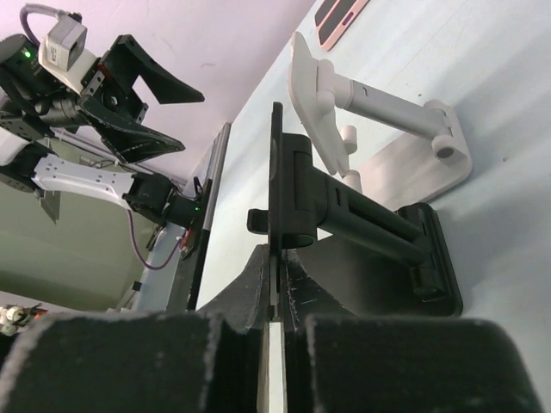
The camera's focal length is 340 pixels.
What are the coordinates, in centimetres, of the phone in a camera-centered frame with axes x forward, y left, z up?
(47.6, -8.1, 27.6)

